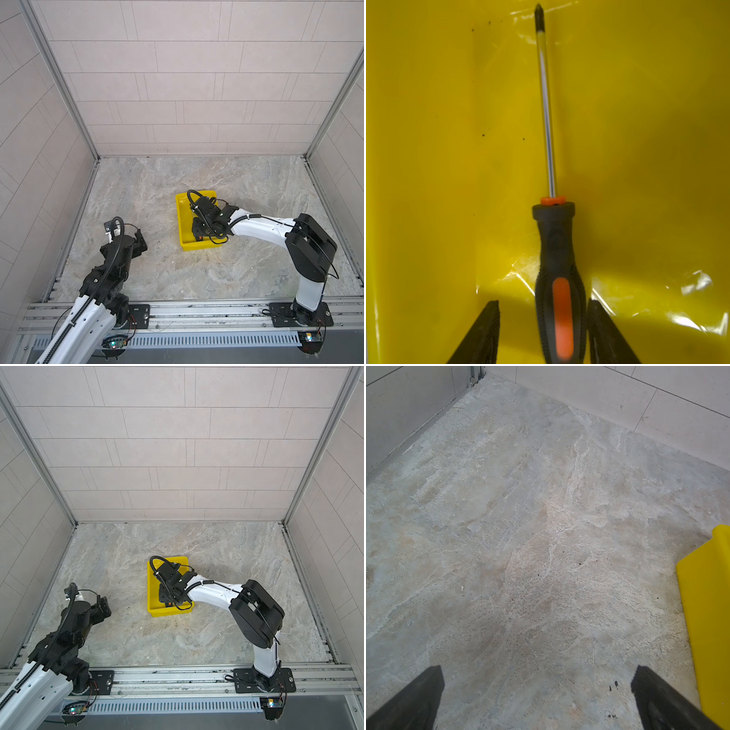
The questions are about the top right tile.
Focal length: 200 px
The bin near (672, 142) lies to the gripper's right.
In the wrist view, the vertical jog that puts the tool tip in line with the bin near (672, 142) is six centimetres up.
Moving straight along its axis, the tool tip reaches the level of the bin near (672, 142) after five centimetres.
